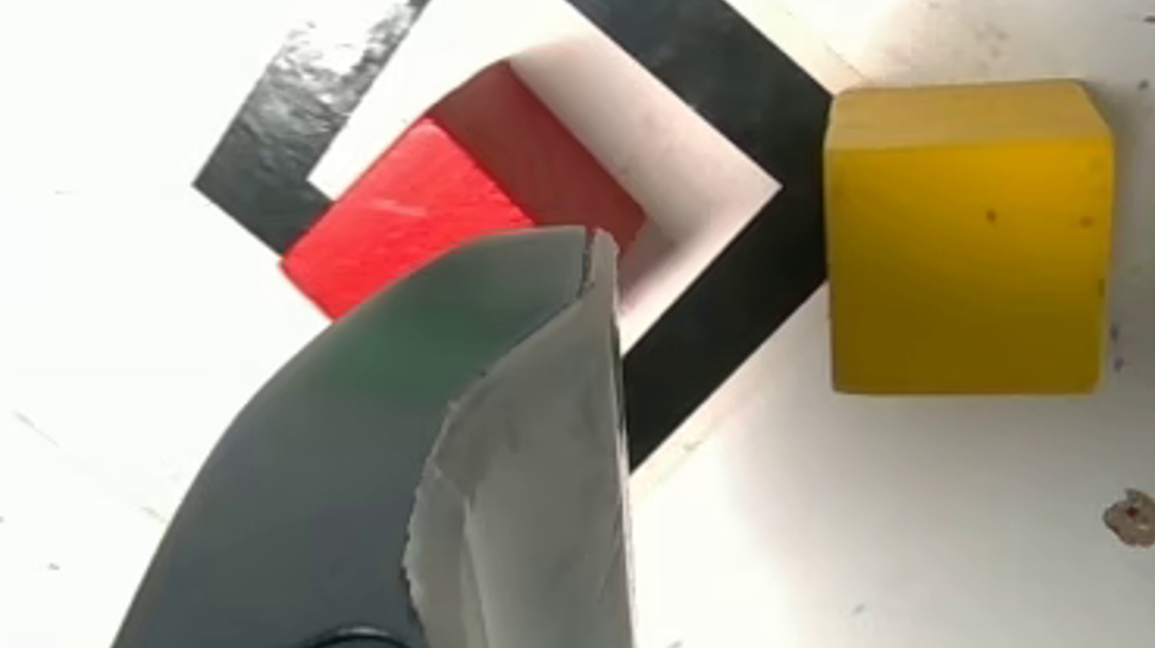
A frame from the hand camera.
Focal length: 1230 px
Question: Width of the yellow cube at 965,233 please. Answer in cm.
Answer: 4.0cm

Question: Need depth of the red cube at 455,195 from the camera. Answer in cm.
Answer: 19.3cm

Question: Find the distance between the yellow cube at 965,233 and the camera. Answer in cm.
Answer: 17.7cm

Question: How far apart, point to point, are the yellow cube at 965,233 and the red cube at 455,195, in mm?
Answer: 78mm

